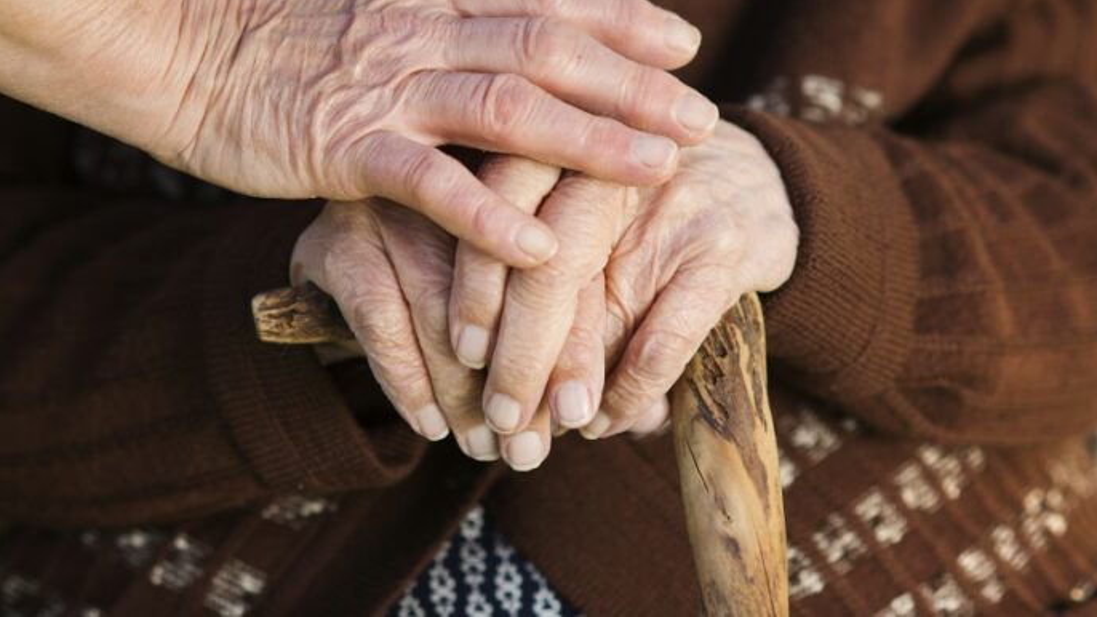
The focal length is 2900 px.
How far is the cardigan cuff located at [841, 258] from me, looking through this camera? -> About 94.0 cm.
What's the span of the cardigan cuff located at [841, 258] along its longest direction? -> About 9.0 cm.
